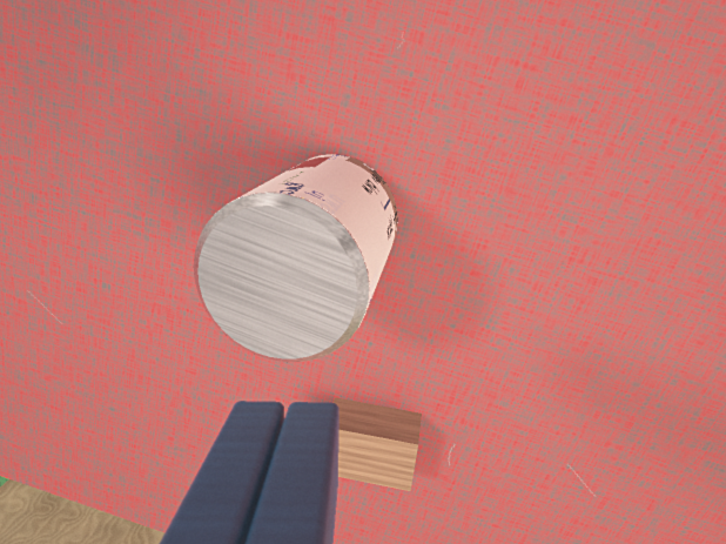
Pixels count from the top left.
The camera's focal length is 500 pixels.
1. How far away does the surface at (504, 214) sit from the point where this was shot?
About 283 mm from the camera.
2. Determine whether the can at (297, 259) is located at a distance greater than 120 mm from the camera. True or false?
true
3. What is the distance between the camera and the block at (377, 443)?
It's roughly 317 mm from the lens.
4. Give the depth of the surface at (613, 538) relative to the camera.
It's 351 mm away.
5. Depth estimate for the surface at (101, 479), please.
It's roughly 421 mm from the lens.
